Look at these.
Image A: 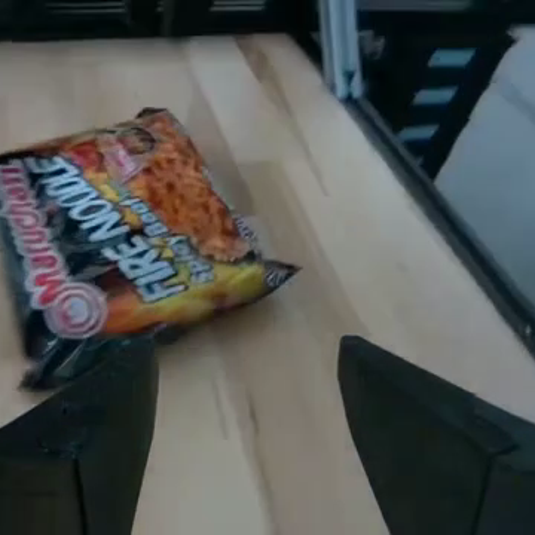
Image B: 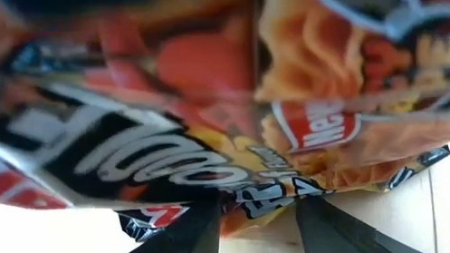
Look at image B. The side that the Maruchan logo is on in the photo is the right.
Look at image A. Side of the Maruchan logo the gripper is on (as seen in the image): right
